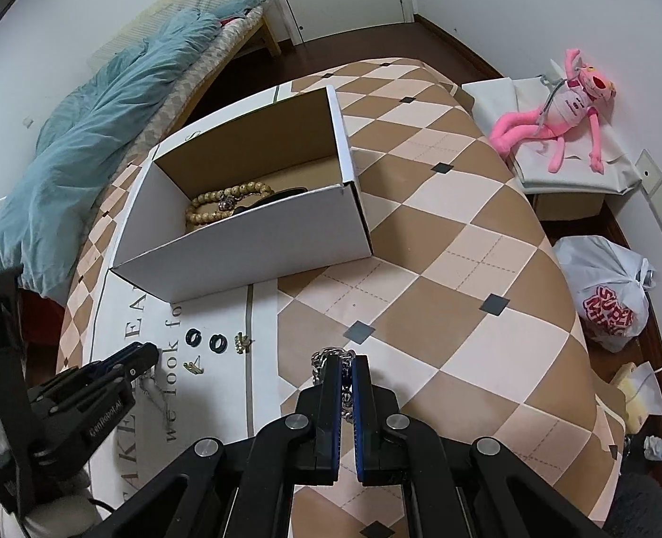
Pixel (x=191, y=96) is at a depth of 69.6 centimeters.
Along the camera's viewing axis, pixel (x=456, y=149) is 21.9 centimeters out.
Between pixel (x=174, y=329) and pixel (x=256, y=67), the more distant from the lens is pixel (x=256, y=67).
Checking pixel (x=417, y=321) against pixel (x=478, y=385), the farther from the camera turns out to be pixel (x=417, y=321).
